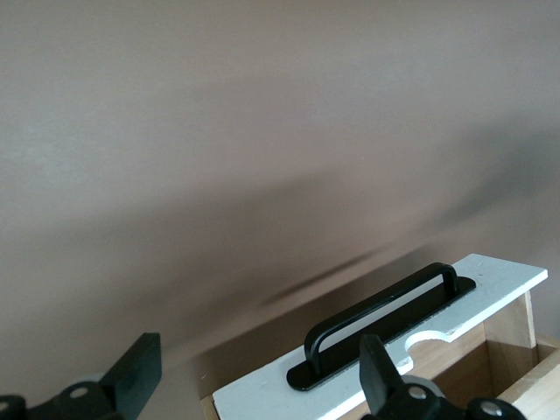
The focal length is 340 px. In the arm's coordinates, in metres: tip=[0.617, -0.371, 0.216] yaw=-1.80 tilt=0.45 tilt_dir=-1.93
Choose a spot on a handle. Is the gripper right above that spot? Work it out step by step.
Handle: at (333, 324)
Spot straight below the gripper: (184, 246)
Offset right in the image ≈ 0.094 m
Offset up in the image ≈ -0.048 m
Image right, in the arm's axes = (cos(yaw), sin(yaw)) = (cos(-1.80), sin(-1.80)) = (-0.227, -0.974)
Image up, in the arm's axes = (-sin(yaw), cos(yaw)) = (0.974, -0.227)
Move = offset right × image right + offset up × image up = 0.094 × (-0.227, -0.974) + (-0.048) × (0.974, -0.227) = (-0.068, -0.081) m
Target = tip + move = (0.617, -0.371) + (-0.068, -0.081) = (0.549, -0.452) m
Length of the move = √((-0.068)² + (-0.081)²) = 0.106 m
Lined up (within 0.02 m)? 0.106 ≥ 0.02, so no
